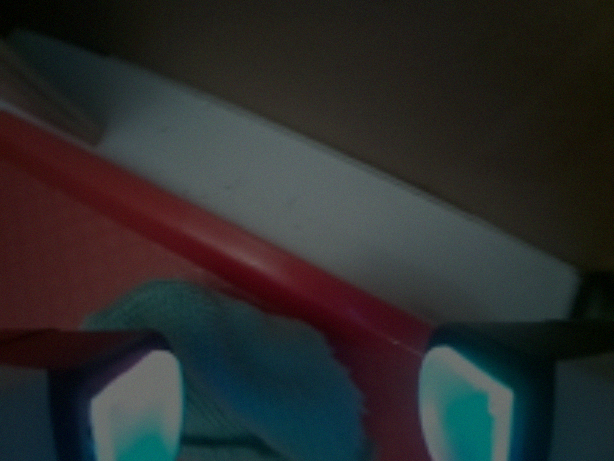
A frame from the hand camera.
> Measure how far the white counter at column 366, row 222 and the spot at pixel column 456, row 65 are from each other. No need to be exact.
about 7 cm
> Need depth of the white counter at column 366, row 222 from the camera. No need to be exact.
about 13 cm
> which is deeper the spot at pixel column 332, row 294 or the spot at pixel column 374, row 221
the spot at pixel column 374, row 221
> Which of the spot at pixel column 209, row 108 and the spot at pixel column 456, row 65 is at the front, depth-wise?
the spot at pixel column 456, row 65
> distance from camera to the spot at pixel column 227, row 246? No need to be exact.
about 11 cm
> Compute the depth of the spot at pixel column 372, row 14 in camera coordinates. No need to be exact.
about 7 cm
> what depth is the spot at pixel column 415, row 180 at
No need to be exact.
about 13 cm
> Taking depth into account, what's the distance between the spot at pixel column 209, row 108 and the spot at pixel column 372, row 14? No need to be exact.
about 8 cm
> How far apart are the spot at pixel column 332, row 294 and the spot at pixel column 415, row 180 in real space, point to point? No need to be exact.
about 6 cm
